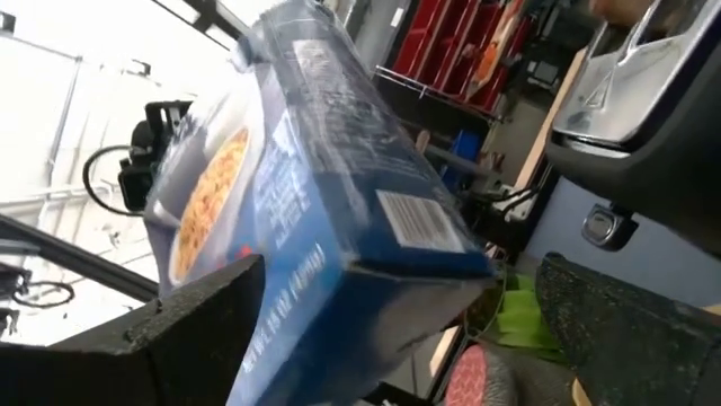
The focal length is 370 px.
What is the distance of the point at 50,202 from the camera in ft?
8.338

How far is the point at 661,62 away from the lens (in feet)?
0.446

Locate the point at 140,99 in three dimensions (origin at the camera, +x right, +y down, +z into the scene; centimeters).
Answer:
(-180.1, -86.1, 292.8)

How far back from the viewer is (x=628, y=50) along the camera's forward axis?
6.40 inches

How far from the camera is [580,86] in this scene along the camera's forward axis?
20.0 cm

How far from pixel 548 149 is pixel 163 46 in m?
3.402

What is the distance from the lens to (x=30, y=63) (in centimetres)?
202.1

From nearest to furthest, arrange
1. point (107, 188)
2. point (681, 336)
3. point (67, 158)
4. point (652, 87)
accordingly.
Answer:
point (681, 336)
point (652, 87)
point (67, 158)
point (107, 188)

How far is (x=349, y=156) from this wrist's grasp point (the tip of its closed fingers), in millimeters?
48

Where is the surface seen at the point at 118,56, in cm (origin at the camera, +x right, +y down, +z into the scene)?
(-171.6, -105.1, 253.9)

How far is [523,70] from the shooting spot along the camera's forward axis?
2.808 m

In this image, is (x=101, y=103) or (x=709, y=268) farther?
(x=101, y=103)

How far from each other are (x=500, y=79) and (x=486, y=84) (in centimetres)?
25.5

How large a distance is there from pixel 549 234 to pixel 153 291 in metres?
0.685

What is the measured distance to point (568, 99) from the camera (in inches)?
8.26

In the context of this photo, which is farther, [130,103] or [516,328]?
[130,103]

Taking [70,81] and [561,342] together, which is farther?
[70,81]

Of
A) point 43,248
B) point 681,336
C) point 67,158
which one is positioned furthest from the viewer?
point 67,158

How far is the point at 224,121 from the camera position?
232 mm

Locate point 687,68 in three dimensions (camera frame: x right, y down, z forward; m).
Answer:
(0.113, -0.048, 0.124)

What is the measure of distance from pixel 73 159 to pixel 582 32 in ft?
12.423

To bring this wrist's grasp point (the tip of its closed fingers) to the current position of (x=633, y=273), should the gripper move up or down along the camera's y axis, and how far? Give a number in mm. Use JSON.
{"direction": "down", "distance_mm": 48}

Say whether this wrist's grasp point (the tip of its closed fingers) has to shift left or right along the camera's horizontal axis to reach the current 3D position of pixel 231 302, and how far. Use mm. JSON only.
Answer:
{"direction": "left", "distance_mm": 41}

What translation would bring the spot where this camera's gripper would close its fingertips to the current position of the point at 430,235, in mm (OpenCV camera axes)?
(14, -8, 18)

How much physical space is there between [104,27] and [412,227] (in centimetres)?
302.1

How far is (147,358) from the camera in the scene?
0.057m

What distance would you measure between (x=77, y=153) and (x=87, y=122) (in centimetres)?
24.2
